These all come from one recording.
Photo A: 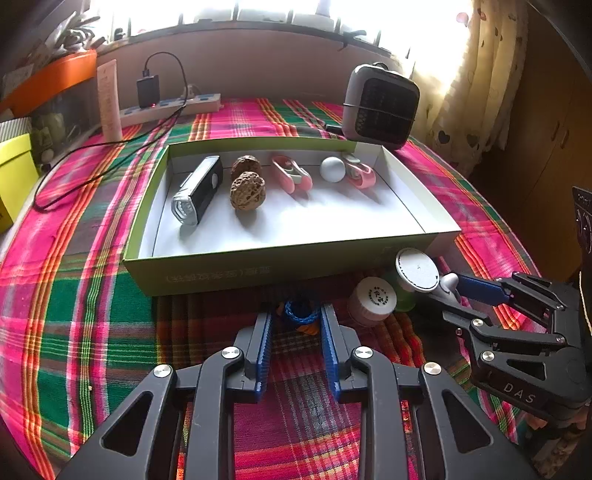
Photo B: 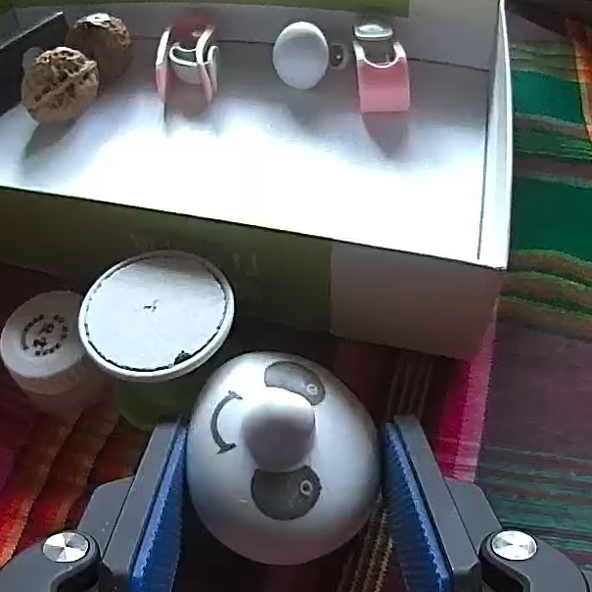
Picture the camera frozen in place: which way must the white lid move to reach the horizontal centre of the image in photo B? right
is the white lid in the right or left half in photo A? right
